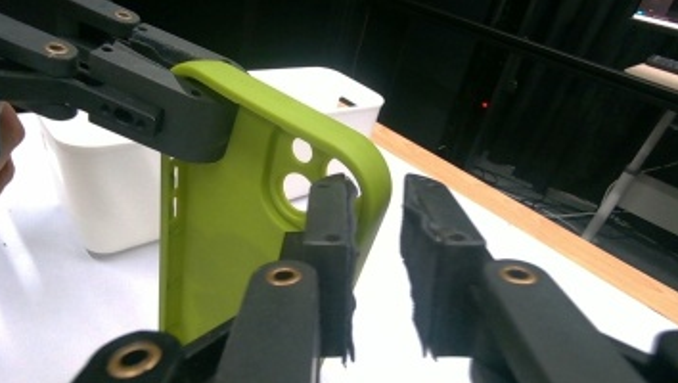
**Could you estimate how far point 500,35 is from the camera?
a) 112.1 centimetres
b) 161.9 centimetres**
a) 112.1 centimetres

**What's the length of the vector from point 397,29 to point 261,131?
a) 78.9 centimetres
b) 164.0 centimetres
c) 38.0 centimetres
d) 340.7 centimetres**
b) 164.0 centimetres

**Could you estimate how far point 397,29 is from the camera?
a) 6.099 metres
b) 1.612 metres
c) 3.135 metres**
b) 1.612 metres

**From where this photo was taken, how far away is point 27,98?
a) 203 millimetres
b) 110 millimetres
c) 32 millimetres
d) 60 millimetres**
b) 110 millimetres

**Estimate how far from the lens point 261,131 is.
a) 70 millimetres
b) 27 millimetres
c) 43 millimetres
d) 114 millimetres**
d) 114 millimetres

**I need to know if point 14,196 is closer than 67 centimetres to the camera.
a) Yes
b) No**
a) Yes

